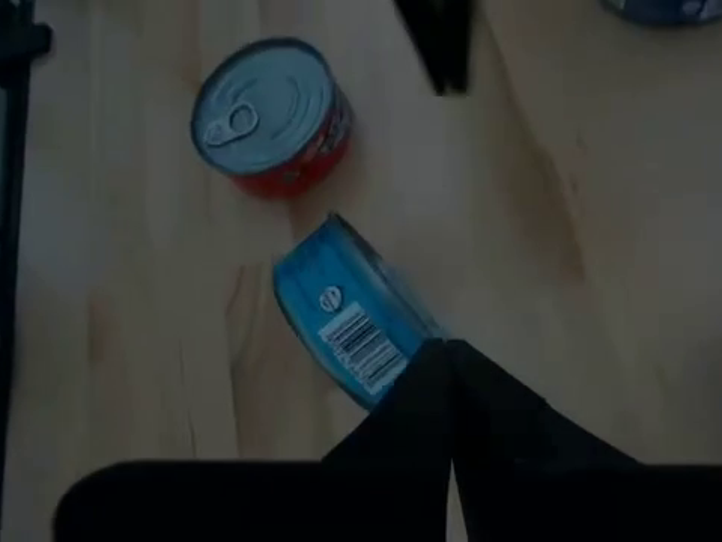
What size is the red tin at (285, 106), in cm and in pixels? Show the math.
True size ≈ 8.0 cm
Opposite edges: (221, 171), (328, 65)
Apparent size = √((328 − 221)² + (171 − 65)²) = 151 px
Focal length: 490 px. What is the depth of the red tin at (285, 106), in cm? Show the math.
Depth = focal length × true size ÷ apparent size = 490 × 8.0 ÷ 151 = 26.0 cm
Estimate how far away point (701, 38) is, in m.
0.242
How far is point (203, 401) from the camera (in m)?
0.255
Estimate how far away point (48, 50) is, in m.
0.381
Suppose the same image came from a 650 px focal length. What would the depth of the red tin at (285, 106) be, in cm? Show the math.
Depth = focal length × true size ÷ apparent size = 650 × 8.0 ÷ 151 = 34.4 cm
